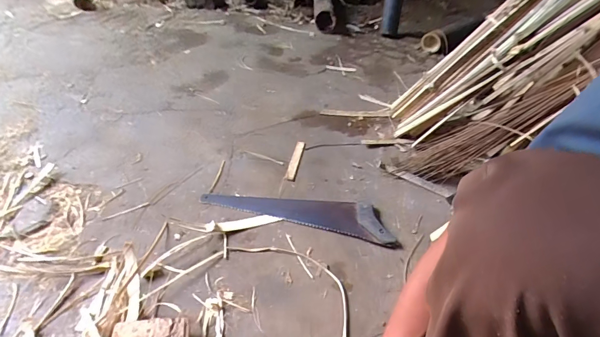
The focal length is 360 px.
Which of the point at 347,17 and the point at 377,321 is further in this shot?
the point at 347,17

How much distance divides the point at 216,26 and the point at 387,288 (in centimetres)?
135.7

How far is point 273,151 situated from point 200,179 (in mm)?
207

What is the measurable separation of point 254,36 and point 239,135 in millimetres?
708

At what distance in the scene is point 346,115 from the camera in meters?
1.13

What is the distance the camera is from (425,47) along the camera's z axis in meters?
1.46

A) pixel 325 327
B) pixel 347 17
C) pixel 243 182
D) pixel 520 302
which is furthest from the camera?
pixel 347 17

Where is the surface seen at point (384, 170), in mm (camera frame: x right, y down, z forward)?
(217, 4, 930)

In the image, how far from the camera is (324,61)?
4.606 ft

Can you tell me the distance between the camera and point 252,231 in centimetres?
78.0

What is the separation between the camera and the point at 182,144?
979mm

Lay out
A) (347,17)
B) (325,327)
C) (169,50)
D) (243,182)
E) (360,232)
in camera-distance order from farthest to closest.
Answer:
(347,17) > (169,50) > (243,182) > (360,232) > (325,327)

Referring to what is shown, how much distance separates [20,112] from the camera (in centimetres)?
104.0

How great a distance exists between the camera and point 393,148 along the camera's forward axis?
40.23 inches

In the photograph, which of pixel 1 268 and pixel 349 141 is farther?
pixel 349 141

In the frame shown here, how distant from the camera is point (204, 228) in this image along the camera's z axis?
2.475ft

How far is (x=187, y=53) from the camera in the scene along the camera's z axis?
4.530 ft

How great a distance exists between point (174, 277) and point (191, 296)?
54 millimetres

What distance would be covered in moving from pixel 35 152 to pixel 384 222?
0.89 m

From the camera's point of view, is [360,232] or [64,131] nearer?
[360,232]

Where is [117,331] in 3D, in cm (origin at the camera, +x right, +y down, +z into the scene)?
(-28.9, 25.7, 57.3)

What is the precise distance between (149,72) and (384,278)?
3.414 feet

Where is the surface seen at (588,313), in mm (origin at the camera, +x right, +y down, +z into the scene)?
(152, 77, 192)
